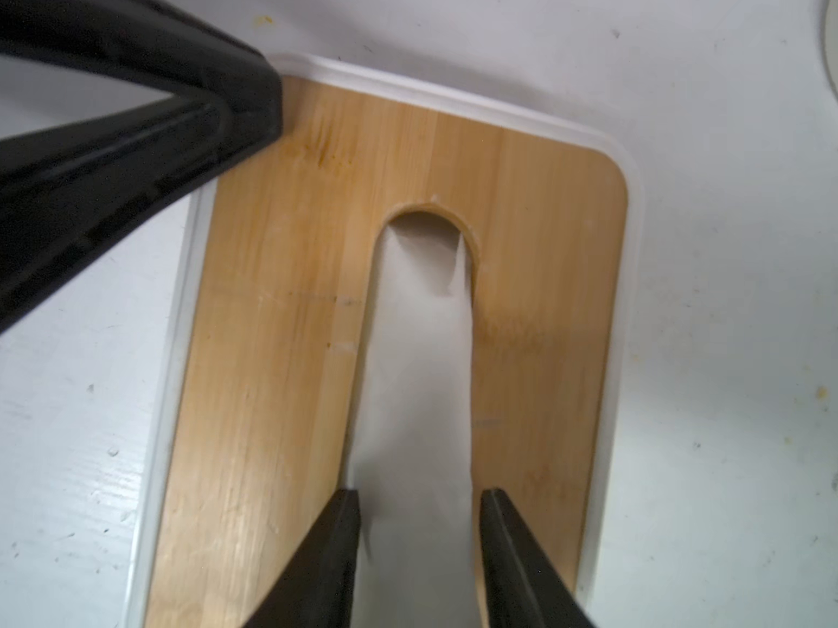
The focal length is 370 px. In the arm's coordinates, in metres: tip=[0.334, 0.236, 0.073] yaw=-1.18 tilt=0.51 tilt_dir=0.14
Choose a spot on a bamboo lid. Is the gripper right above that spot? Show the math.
Bamboo lid: at (276, 315)
Going straight down, the gripper lands at: (396, 430)
Gap right in the picture: about -0.037 m
Gap up in the picture: about 0.047 m
Picture right, in the arm's axes = (cos(yaw), sin(yaw)) = (cos(-1.18), sin(-1.18)) = (0.381, -0.925)
Picture up, in the arm's axes = (-sin(yaw), cos(yaw)) = (0.925, 0.381)
Move = gap right * picture right + gap up * picture up = -0.037 * (0.381, -0.925) + 0.047 * (0.925, 0.381) = (0.029, 0.052) m
Goal = tip + move = (0.334, 0.236) + (0.029, 0.052) = (0.363, 0.288) m
Length of the move = sqrt(0.029^2 + 0.052^2) = 0.060 m
Lined up (within 0.02 m)? 0.060 >= 0.02, so no
